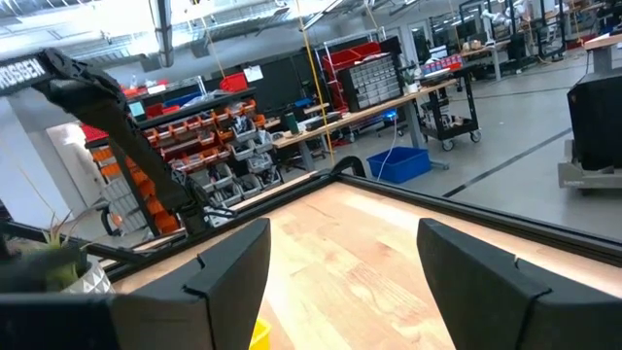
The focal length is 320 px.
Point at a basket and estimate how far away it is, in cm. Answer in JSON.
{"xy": [406, 164], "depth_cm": 286.5}
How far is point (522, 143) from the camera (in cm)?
283.3
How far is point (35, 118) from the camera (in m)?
4.322
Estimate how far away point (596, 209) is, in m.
1.655
